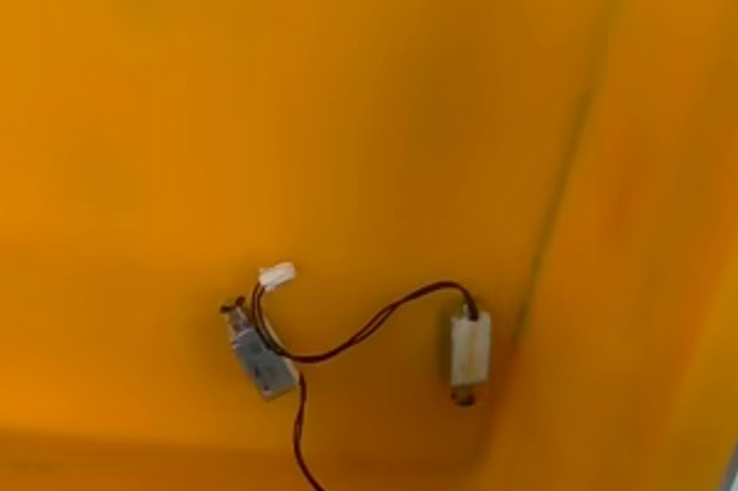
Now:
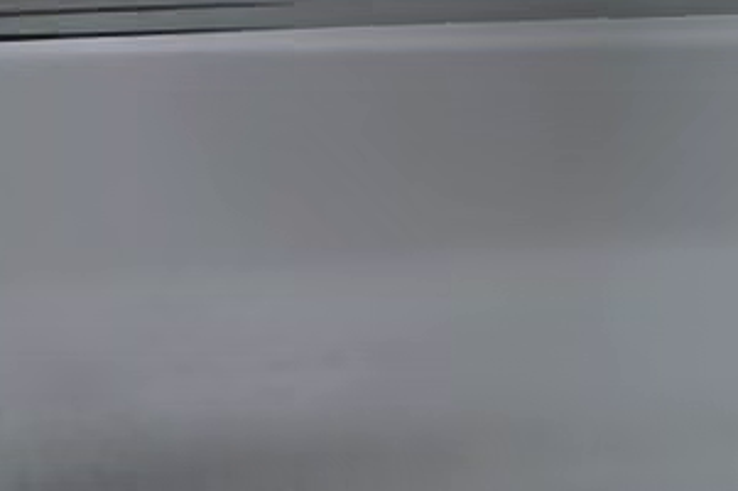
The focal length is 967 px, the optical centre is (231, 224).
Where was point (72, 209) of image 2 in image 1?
out of view
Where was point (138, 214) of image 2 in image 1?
out of view
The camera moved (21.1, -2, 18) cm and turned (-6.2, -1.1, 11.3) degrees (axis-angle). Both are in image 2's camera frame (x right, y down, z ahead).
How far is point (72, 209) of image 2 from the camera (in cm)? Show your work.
Match in image 1: out of view, so can't triangulate
Estimated depth ≈ 9.6 cm
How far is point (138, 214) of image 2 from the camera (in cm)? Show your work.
Match in image 1: out of view, so can't triangulate
Estimated depth ≈ 9.7 cm
